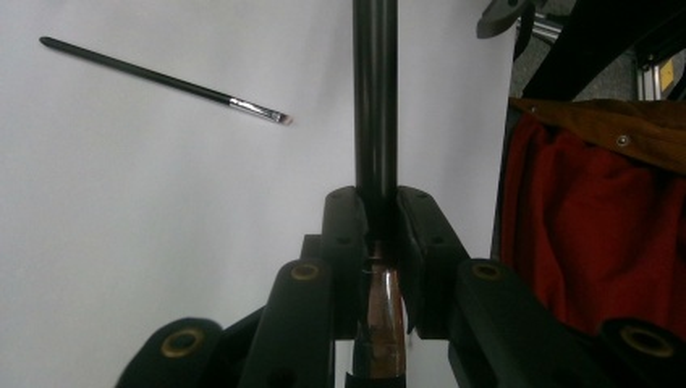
Who's farther from the camera here, point (222, 293) or point (343, 126)?
Point (343, 126).

As seen in the photo, which lies farther from the camera: point (471, 159) or point (513, 238)?
Point (513, 238).

By what amount is point (565, 41) deeper than point (157, 70)? Use cm. Roughly is fine.
About 17 cm.

Using depth, how far is point (565, 41) from point (222, 293)? Use cm. Roughly is fine.
About 43 cm.

Please tell me the depth of point (203, 149) as seen from the camera. Use cm. Roughly is fine.
About 20 cm.

Next, the distance between point (513, 238) and point (157, 70). Use cm. Roughly is fine.
About 28 cm.

Straight-line distance, point (203, 149) to point (343, 126)? Use cm. Roughly is fine.
About 9 cm.

